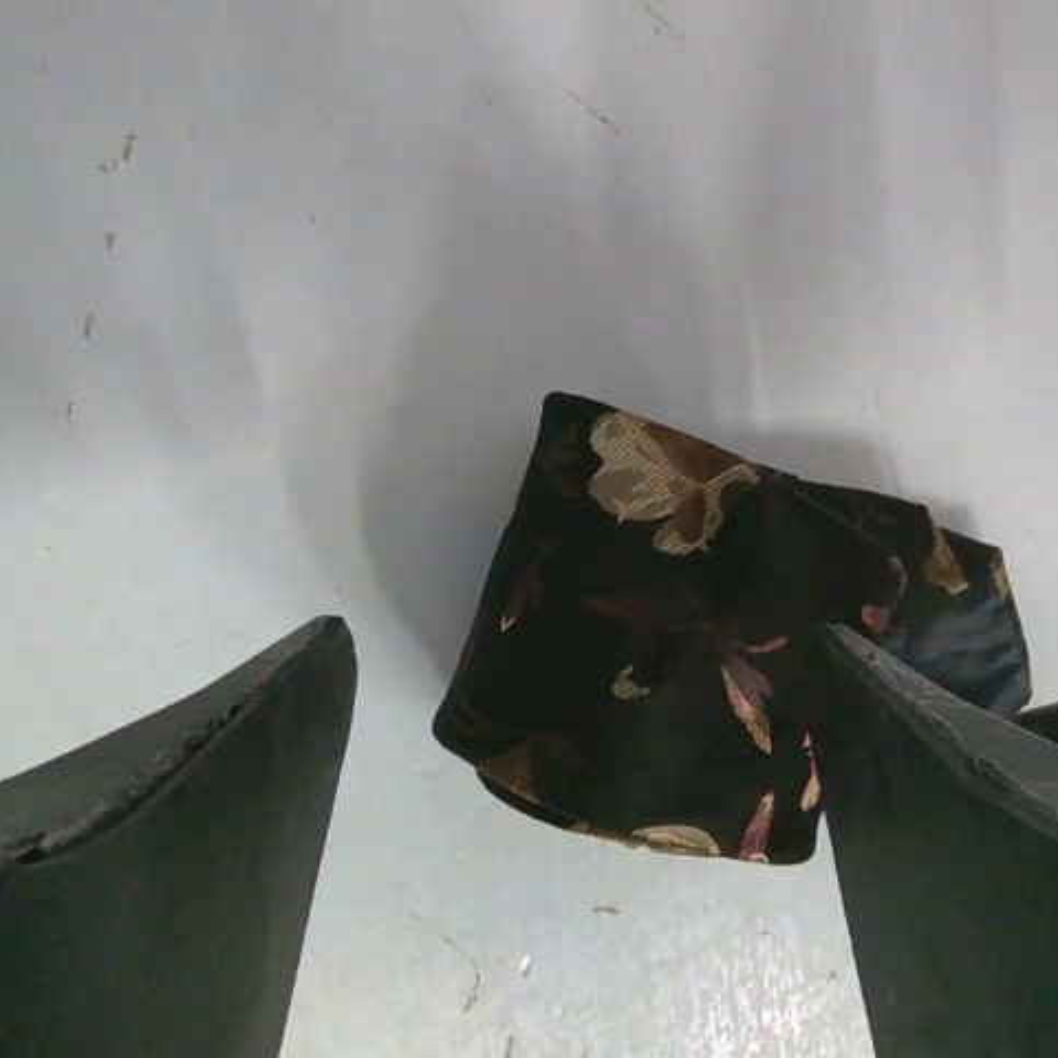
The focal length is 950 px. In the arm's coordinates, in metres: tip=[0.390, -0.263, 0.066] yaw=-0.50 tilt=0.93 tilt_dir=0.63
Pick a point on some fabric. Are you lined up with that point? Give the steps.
Fabric: pixel (629, 715)
Spot straight below the gripper: (543, 634)
Offset right in the picture ~ 0.012 m
Offset up in the picture ~ -0.014 m
Picture right, in the arm's axes = (cos(yaw), sin(yaw)) = (cos(-0.50), sin(-0.50)) = (0.878, -0.479)
Picture up, in the arm's axes = (-sin(yaw), cos(yaw)) = (0.479, 0.878)
Move = offset right * picture right + offset up * picture up = 0.012 * (0.878, -0.479) + (-0.014) * (0.479, 0.878) = (0.004, -0.018) m
Goal = tip + move = (0.390, -0.263) + (0.004, -0.018) = (0.394, -0.281) m
Distance to move = sqrt(0.004**2 + (-0.018)**2) = 0.018 m
Lined up (within 0.02 m)? 0.018 < 0.02, so yes
